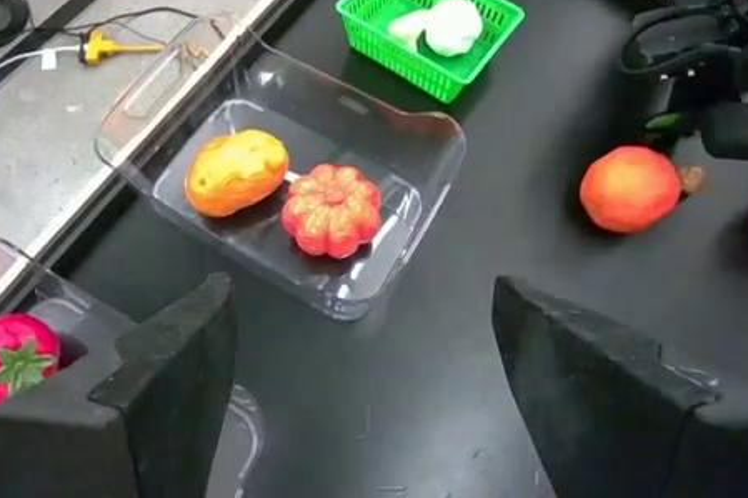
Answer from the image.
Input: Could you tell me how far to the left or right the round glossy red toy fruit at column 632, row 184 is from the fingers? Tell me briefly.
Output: Something like 24.5 cm right.
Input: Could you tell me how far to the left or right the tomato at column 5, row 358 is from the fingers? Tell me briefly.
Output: Something like 23.3 cm left.
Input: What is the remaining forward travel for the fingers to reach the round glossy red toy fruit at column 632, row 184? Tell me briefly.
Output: Approximately 32.3 cm.
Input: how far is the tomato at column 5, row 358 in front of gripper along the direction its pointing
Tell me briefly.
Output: 22.2 cm more.
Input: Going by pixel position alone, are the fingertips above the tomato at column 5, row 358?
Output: Yes.
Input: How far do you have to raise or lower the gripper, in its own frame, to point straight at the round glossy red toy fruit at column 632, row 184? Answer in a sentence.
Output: Move the gripper 8.0 cm down.
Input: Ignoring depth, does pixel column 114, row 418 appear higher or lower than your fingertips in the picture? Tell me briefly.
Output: In the picture, pixel column 114, row 418 appears lower than the fingertips.
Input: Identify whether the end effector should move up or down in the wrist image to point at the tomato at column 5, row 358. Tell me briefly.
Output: Down in the wrist-cam view.
